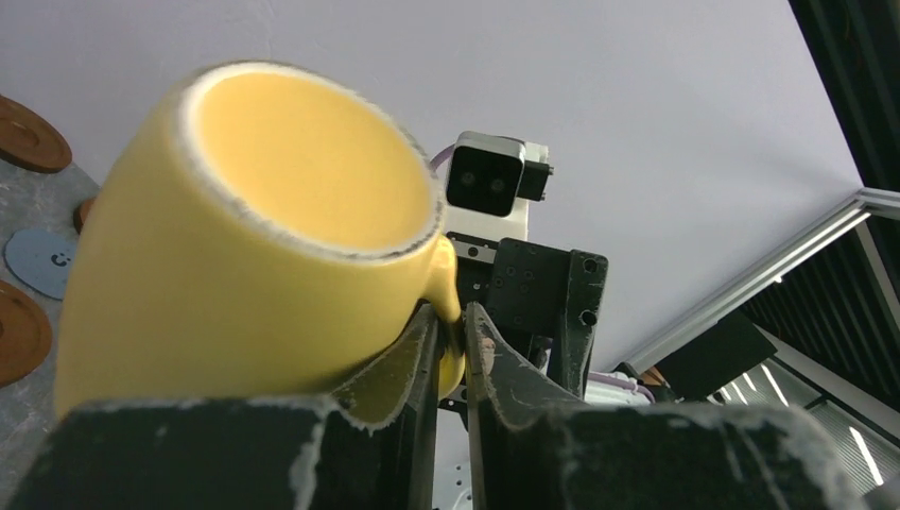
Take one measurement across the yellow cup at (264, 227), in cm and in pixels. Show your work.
Actual size ~ 7.0 cm
Edge pixels: (79, 245), (444, 210)
Size in pixels = sqrt((444 - 79)**2 + (245 - 210)**2) = 367 px
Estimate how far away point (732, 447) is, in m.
0.03
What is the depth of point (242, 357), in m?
0.08
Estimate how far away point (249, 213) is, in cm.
7.3
